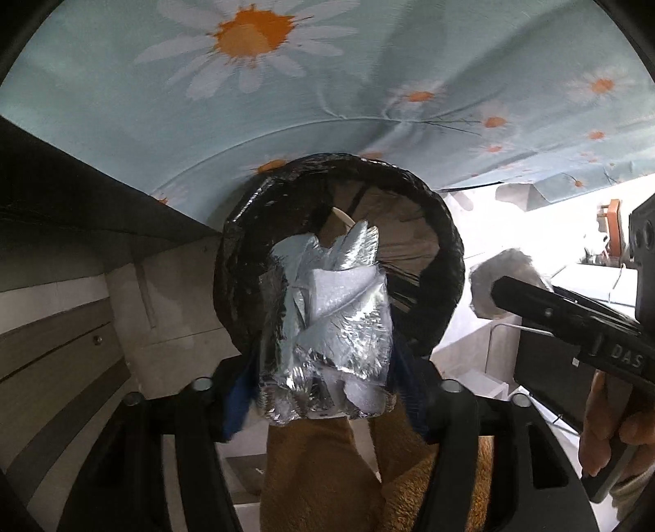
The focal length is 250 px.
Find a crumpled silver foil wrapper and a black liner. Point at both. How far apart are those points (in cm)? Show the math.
Crumpled silver foil wrapper: at (328, 323), depth ≈ 8.1 cm
Black liner: at (442, 266), depth ≈ 27.1 cm
Offset across the image ≈ 13.3 cm
Depth offset = 27.1 - 8.1 = 19.0 cm
Straight-line distance = √(offset across the image² + depth offset²) = √(13.3² + 19.0²) = 23.2 cm
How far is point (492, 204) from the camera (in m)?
0.911
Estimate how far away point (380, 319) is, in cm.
9.5
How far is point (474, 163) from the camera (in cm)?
24.3
